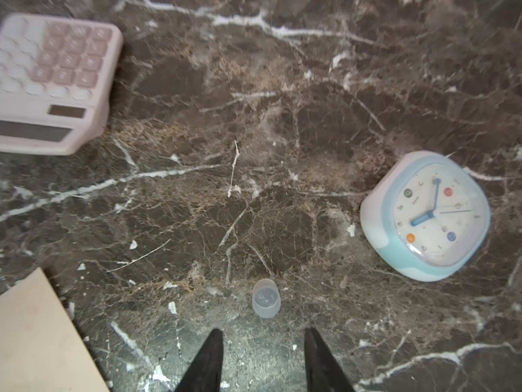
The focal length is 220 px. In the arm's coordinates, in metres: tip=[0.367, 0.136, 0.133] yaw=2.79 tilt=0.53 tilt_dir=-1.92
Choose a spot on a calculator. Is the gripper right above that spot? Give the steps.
Calculator: pixel (35, 85)
Going straight down, the gripper lands at: (259, 260)
Error right in the picture ≈ -0.209 m
Error up in the picture ≈ 0.155 m
Picture right, in the arm's axes = (cos(yaw), sin(yaw)) = (cos(2.79), sin(2.79)) = (-0.939, 0.344)
Picture up, in the arm's axes = (-sin(yaw), cos(yaw)) = (-0.344, -0.939)
Move = error right * picture right + error up * picture up = -0.209 * (-0.939, 0.344) + 0.155 * (-0.344, -0.939) = (0.143, -0.217) m
Target = tip + move = (0.367, 0.136) + (0.143, -0.217) = (0.510, -0.081) m
Length of the move = sqrt(0.143^2 + (-0.217)^2) = 0.260 m
Lined up (within 0.02 m)? 0.260 >= 0.02, so no
